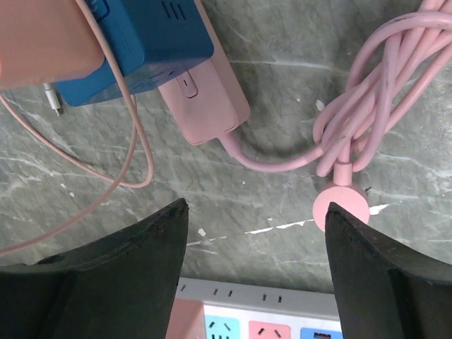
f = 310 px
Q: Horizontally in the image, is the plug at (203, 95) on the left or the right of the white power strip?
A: left
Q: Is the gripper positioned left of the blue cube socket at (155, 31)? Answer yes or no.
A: no
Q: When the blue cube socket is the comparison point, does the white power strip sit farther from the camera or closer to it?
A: farther
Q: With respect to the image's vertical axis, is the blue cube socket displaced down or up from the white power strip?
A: up
